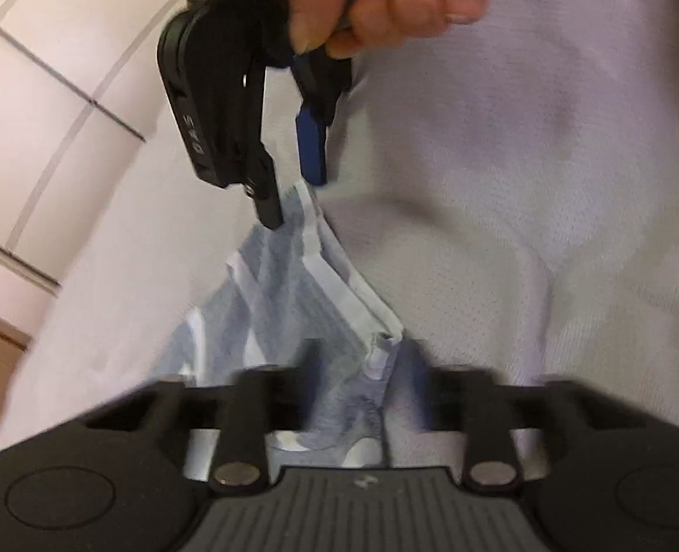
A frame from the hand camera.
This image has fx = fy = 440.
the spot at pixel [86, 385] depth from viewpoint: 440 mm.
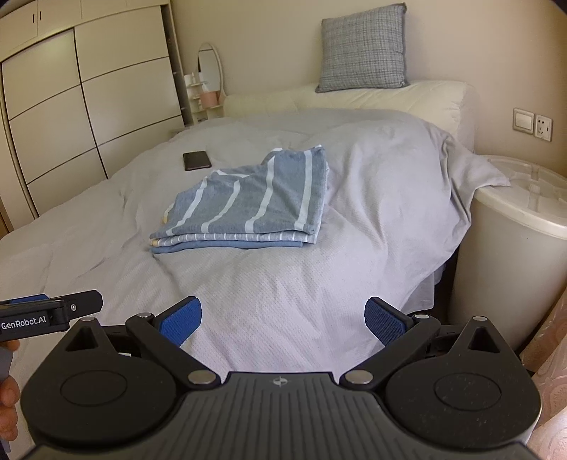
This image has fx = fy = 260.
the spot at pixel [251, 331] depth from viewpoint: 298 mm.
